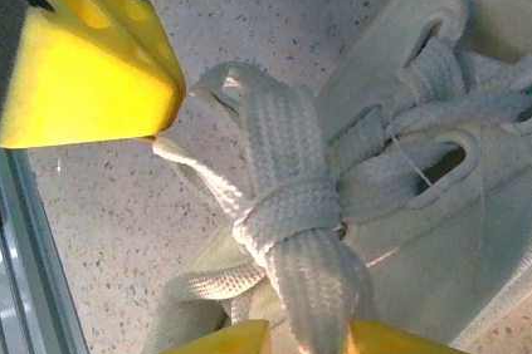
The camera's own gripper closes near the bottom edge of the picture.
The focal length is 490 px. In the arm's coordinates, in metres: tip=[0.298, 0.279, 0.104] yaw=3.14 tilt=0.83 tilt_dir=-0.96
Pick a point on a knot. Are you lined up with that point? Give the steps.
Knot: at (303, 203)
Where the gripper would land if it went straight down: (319, 341)
Error right in the image ≈ -0.005 m
Error up in the image ≈ 0.028 m
Image right, in the arm's axes = (cos(yaw), sin(yaw)) = (cos(3.14), sin(3.14)) = (-1.000, 0.002)
Image up, in the arm's axes = (-sin(yaw), cos(yaw)) = (-0.002, -1.000)
Move = error right × image right + error up × image up = -0.005 × (-1.000, 0.002) + 0.028 × (-0.002, -1.000) = (0.005, -0.028) m
Goal = tip + move = (0.298, 0.279) + (0.005, -0.028) = (0.303, 0.251) m
Length of the move = √(0.005² + (-0.028)²) = 0.028 m
Lined up (within 0.02 m)? 0.028 ≥ 0.02, so no
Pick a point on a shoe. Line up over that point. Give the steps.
Shoe: at (513, 107)
Where the gripper would land if it went straight down: (319, 341)
Error right in the image ≈ 0.035 m
Error up in the image ≈ 0.050 m
Image right, in the arm's axes = (cos(yaw), sin(yaw)) = (cos(3.14), sin(3.14)) = (-1.000, 0.002)
Image up, in the arm's axes = (-sin(yaw), cos(yaw)) = (-0.002, -1.000)
Move = error right × image right + error up × image up = 0.035 × (-1.000, 0.002) + 0.050 × (-0.002, -1.000) = (-0.035, -0.050) m
Goal = tip + move = (0.298, 0.279) + (-0.035, -0.050) = (0.263, 0.229) m
Length of the move = √((-0.035)² + (-0.050)²) = 0.061 m
Already lined up (within 0.02 m)? 0.061 ≥ 0.02, so no
